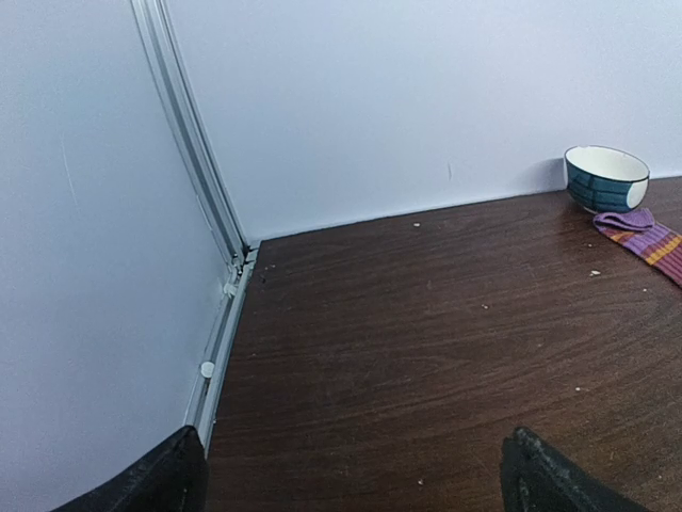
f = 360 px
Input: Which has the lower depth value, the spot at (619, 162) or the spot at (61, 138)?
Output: The spot at (61, 138)
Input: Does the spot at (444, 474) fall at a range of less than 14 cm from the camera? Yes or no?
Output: No
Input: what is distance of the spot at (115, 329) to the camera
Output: Approximately 23.9 cm
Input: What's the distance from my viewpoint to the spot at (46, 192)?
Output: Approximately 18.5 cm
